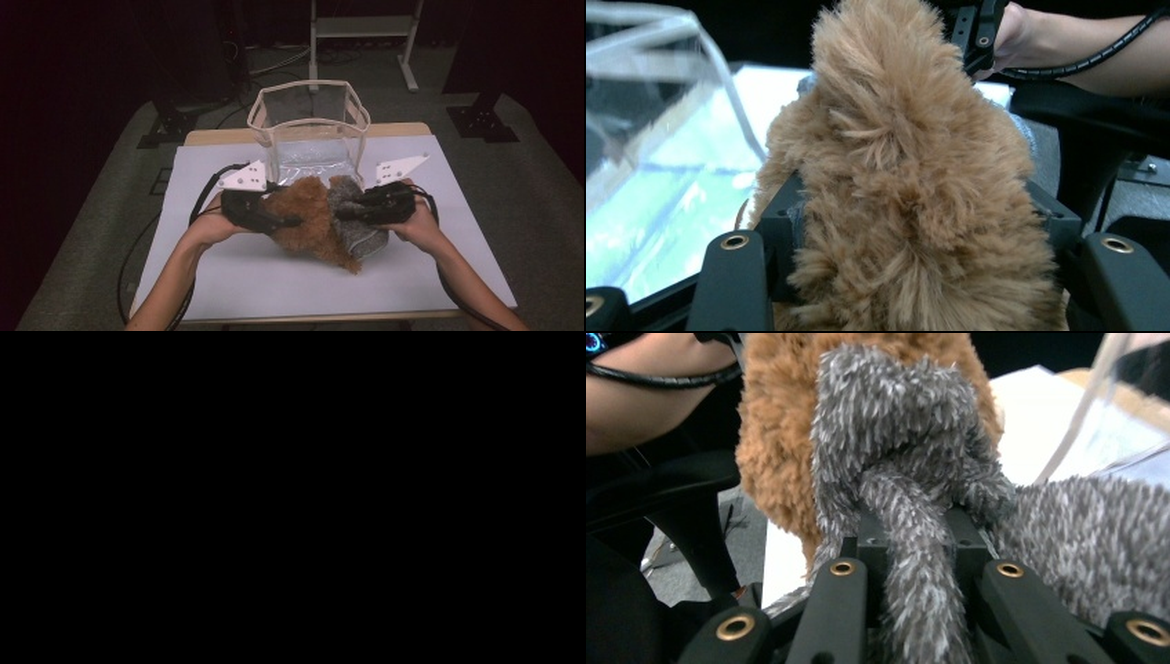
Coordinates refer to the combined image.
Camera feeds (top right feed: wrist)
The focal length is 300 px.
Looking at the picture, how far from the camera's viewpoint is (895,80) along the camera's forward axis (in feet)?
0.26

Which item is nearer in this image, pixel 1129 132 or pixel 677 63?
pixel 677 63

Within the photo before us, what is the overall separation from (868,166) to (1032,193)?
45 mm

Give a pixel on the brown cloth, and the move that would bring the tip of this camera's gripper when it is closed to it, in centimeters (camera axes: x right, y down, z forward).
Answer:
(910, 181), offset (-0.2, -0.4, -4.2)

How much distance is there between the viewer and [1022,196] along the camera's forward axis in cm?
7.2

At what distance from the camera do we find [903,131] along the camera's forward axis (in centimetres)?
7.7

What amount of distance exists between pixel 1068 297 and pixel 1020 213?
23 mm

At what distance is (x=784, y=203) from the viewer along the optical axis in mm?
77

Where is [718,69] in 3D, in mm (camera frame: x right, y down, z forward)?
(-141, -85, 262)

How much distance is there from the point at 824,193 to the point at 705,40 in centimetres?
24.6

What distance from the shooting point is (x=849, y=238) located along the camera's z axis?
0.234 ft

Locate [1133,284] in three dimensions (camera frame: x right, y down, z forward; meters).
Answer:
(0.046, 0.022, 0.054)

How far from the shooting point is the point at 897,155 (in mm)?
76

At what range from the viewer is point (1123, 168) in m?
1.23

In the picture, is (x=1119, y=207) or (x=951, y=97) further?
(x=1119, y=207)

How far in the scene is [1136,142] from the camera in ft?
1.23

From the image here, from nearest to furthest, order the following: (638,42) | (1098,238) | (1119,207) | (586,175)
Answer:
(1098,238), (638,42), (586,175), (1119,207)

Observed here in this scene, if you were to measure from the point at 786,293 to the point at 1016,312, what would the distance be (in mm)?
54
